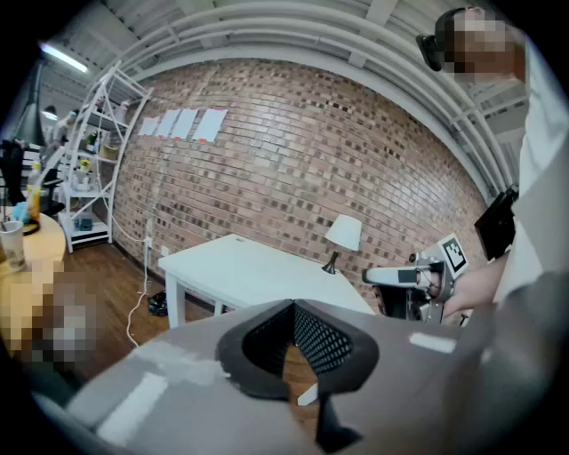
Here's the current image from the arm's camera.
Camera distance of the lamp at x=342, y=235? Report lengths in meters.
Estimated at 0.77 meters.
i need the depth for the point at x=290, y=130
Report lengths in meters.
It's about 0.88 meters away.
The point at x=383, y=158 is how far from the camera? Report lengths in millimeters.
The depth is 771 millimeters.
